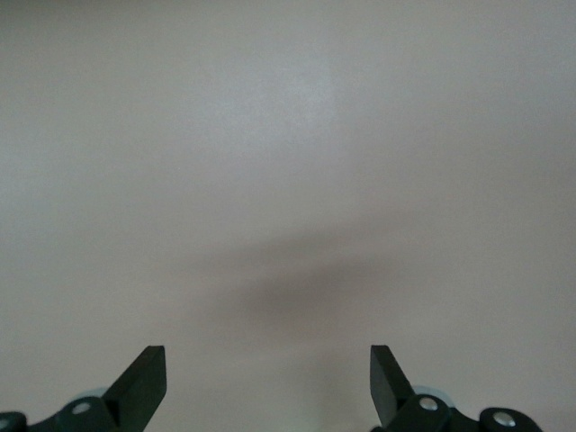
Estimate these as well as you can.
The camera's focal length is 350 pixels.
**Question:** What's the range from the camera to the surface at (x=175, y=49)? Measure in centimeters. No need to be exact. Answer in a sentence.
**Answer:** Measured from the camera, the surface at (x=175, y=49) is 54 centimeters away.

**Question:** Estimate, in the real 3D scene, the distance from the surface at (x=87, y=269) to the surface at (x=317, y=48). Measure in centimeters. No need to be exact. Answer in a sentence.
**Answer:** The actual distance between the surface at (x=87, y=269) and the surface at (x=317, y=48) is close to 53 centimeters.

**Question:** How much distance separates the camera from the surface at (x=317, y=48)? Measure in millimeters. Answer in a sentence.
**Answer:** Along the camera's viewing axis, the surface at (x=317, y=48) is 537 millimeters out.

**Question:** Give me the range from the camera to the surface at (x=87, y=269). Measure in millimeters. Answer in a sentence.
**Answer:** From the lens, the surface at (x=87, y=269) is about 602 millimeters away.

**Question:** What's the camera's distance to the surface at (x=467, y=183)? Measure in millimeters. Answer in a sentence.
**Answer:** The camera is separated from the surface at (x=467, y=183) by 571 millimeters.

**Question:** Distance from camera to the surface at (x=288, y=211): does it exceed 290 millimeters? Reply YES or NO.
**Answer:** YES

